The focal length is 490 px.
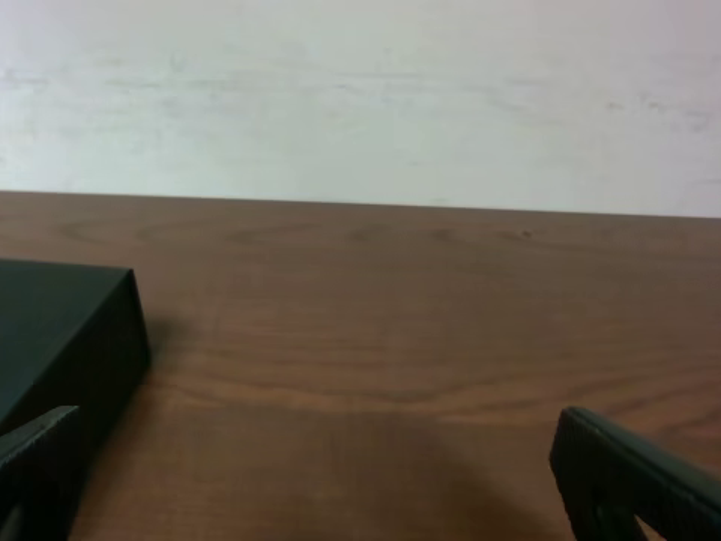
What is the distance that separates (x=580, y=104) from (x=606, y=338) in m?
0.285

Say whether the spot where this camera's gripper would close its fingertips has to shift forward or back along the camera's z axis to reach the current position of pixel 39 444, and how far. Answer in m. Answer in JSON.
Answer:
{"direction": "back", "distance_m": 0.020}

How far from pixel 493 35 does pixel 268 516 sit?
49.8 cm

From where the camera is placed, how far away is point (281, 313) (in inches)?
16.25

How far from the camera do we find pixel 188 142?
574mm

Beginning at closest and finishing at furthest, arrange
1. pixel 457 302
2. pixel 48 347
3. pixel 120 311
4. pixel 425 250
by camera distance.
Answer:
pixel 48 347 → pixel 120 311 → pixel 457 302 → pixel 425 250

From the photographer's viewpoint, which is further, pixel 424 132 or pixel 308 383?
pixel 424 132

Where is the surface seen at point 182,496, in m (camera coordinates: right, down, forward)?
(-0.099, 0.125, 0.261)

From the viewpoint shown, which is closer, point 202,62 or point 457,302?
point 457,302

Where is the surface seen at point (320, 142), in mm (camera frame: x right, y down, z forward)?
(-48, -152, 576)

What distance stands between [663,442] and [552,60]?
39.5cm

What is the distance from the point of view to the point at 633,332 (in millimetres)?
420

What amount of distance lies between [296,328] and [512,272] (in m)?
0.228

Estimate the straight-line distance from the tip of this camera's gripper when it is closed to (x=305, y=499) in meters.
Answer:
0.196

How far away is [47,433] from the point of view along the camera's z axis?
0.252ft

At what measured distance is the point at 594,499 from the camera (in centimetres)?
8.5

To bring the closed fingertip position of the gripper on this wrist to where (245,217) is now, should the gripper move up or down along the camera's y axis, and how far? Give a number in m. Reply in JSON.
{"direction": "up", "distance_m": 0.098}

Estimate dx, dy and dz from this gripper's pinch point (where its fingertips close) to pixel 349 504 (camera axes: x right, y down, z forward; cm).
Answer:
(0.2, 9.3, 17.2)

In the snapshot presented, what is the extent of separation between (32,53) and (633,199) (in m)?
0.728

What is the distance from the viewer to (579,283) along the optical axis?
0.484 meters

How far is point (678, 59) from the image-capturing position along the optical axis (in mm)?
537

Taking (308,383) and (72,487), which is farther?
(308,383)

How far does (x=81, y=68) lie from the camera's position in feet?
1.734

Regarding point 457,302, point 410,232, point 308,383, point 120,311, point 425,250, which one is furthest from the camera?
point 410,232

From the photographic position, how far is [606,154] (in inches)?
23.18

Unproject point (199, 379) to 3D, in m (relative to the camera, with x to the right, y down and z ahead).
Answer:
(-0.115, 0.078, 0.339)

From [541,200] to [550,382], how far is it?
31.7 cm
